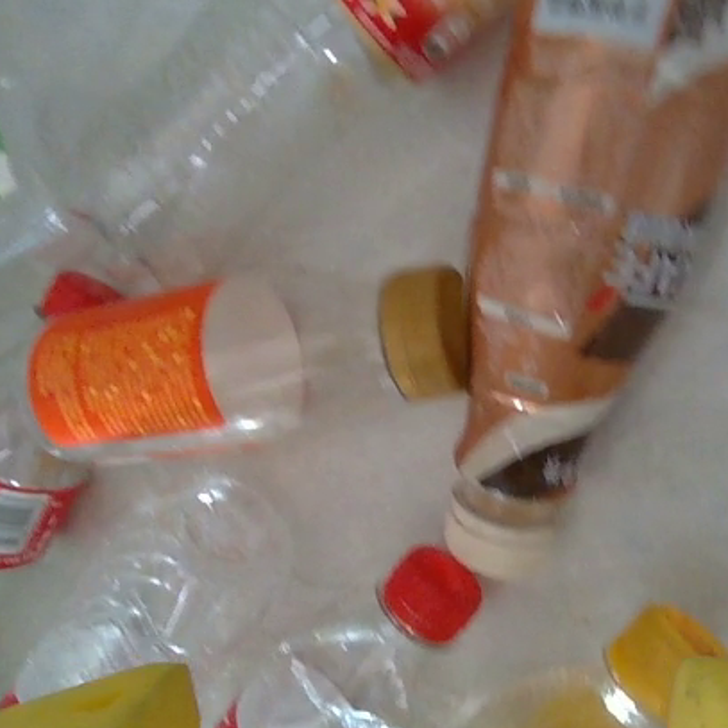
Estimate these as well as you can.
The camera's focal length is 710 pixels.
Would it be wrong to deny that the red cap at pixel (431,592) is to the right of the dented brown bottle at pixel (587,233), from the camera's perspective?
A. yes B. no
B.

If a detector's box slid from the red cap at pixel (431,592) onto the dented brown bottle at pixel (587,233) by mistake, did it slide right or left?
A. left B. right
B.

